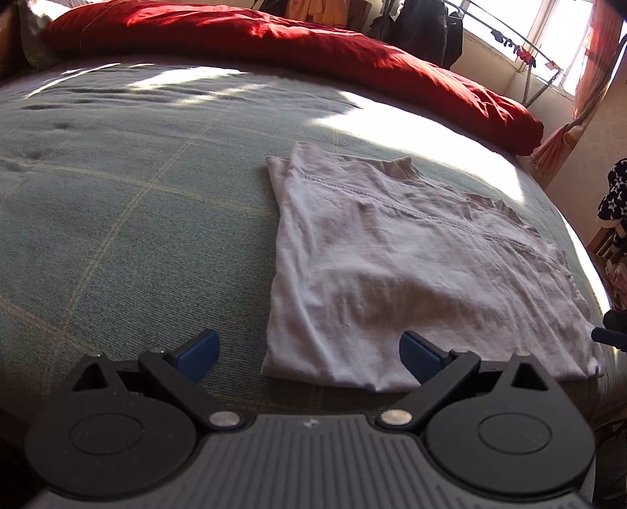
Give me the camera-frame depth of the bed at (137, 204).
Looking through the camera, the bed at (137, 204) is about 20.0 cm away.
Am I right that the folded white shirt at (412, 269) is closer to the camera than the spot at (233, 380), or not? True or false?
False
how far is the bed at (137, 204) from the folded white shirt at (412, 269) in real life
The bed at (137, 204) lies at a distance from the folded white shirt at (412, 269) of about 22.5 cm.
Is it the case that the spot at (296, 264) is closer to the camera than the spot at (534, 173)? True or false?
True
